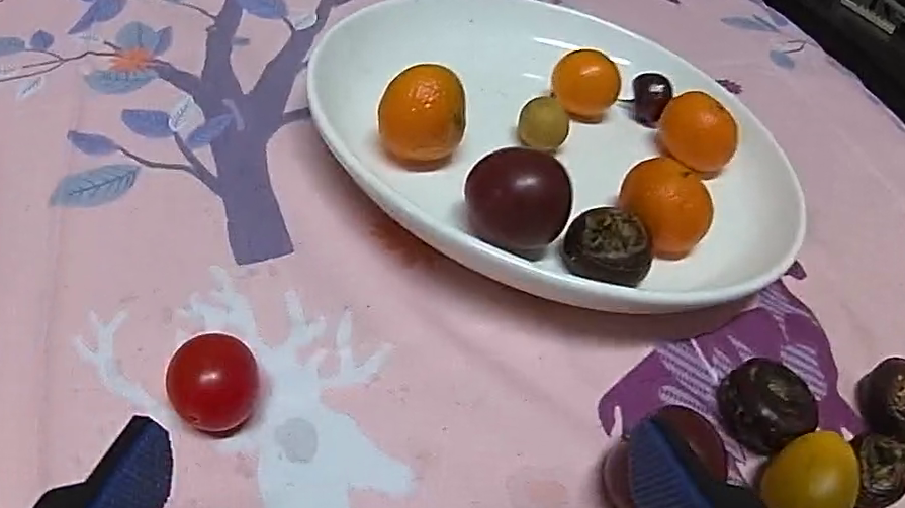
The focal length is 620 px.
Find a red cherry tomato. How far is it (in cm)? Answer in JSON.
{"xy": [211, 383], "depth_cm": 17.7}
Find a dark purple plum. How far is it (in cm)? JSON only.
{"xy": [518, 198], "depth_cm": 22.3}
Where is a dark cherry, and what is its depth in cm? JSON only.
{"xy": [651, 97], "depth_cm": 33.5}
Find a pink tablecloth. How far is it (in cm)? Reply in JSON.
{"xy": [4, 241], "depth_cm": 22.1}
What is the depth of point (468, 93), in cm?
33.3
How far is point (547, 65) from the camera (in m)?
0.365
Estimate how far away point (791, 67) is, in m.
0.442
